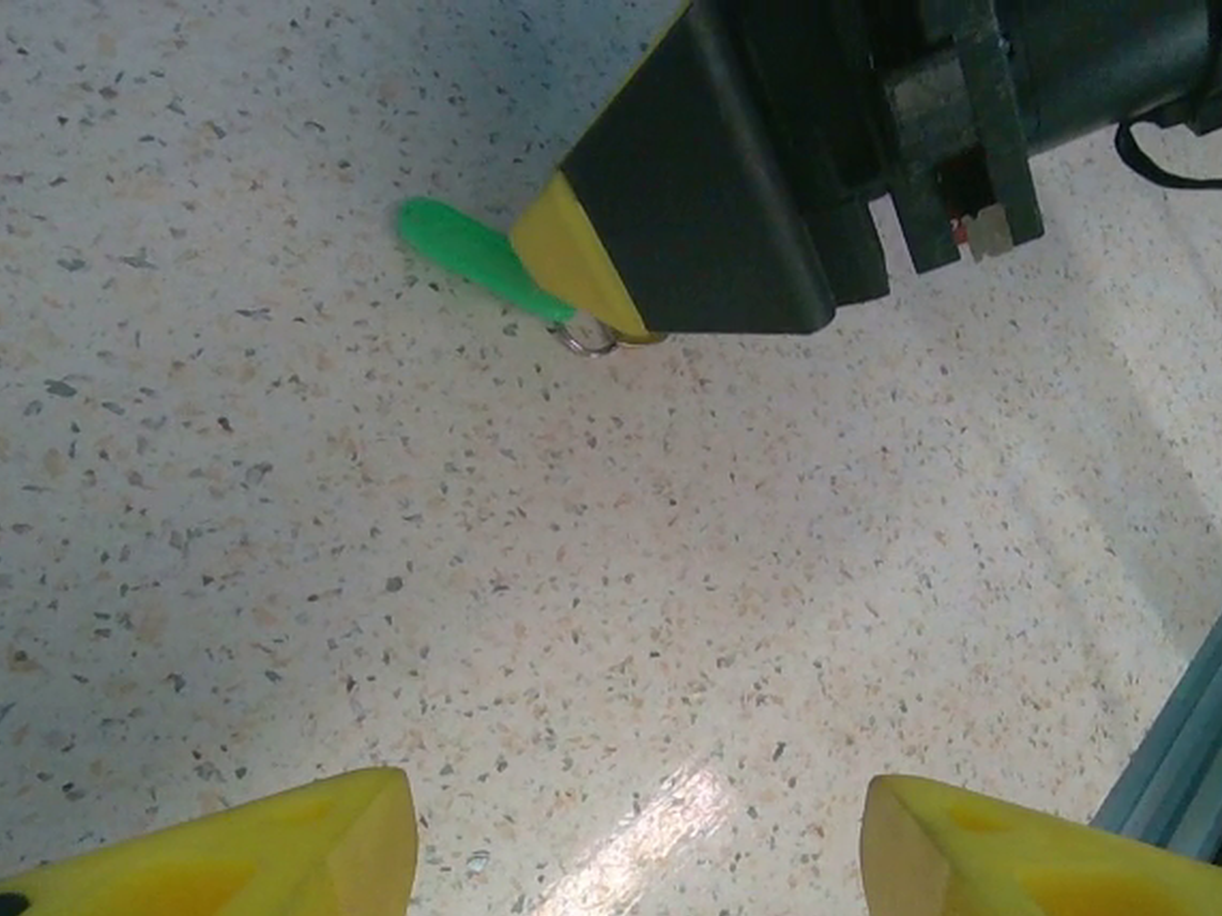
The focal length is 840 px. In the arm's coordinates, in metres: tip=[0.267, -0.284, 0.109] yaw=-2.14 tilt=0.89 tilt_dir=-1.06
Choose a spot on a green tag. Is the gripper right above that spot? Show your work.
Green tag: pixel (441, 234)
Spot straight below the gripper: (405, 785)
Error right in the picture ≈ -0.005 m (as if seen from straight overhead; perspective puts the point's pixel right of the landing spot)
Error up in the picture ≈ 0.123 m
Picture right, in the arm's axes = (cos(yaw), sin(yaw)) = (cos(-2.14), sin(-2.14)) = (-0.539, -0.842)
Picture up, in the arm's axes = (-sin(yaw), cos(yaw)) = (0.842, -0.539)
Move = error right × picture right + error up × picture up = -0.005 × (-0.539, -0.842) + 0.123 × (0.842, -0.539) = (0.106, -0.062) m
Target = tip + move = (0.267, -0.284) + (0.106, -0.062) = (0.373, -0.346) m
Distance to move = √(0.106² + (-0.062)²) = 0.123 m
Lined up (within 0.02 m)? 0.123 ≥ 0.02, so no
